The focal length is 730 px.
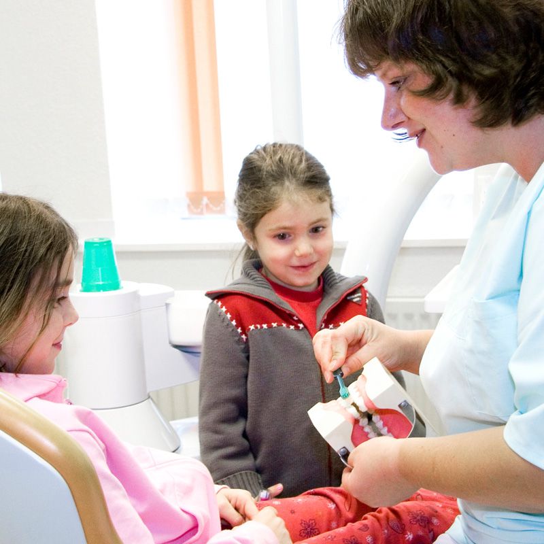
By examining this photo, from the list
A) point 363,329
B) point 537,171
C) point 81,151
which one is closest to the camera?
point 537,171

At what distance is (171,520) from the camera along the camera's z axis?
90cm

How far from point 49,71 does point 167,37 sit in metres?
0.39

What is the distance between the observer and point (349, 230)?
7.59 feet

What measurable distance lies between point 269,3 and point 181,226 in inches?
32.5

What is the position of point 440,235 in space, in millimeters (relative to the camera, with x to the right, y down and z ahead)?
(506, -109, 2191)

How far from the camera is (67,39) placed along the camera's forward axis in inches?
88.9

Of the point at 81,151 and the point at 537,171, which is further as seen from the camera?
the point at 81,151

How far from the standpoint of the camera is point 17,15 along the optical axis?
2266 mm

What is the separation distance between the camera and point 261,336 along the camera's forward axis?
4.38ft

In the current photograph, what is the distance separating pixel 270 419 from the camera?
133 cm

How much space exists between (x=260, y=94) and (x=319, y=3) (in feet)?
1.11

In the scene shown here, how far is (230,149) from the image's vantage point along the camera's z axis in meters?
2.41

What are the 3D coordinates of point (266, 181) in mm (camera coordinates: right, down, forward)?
(-11, -175, 1402)

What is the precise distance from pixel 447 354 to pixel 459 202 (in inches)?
63.1

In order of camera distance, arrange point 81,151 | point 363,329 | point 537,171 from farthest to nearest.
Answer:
point 81,151, point 363,329, point 537,171

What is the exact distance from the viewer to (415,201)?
1.37 m

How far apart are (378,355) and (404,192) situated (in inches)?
14.6

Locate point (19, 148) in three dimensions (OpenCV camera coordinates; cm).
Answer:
(-82, -40, 235)

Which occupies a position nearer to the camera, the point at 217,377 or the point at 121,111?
the point at 217,377

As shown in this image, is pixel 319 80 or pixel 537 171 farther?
pixel 319 80

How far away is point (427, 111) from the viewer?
84 centimetres

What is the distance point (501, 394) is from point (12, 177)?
1.99 metres
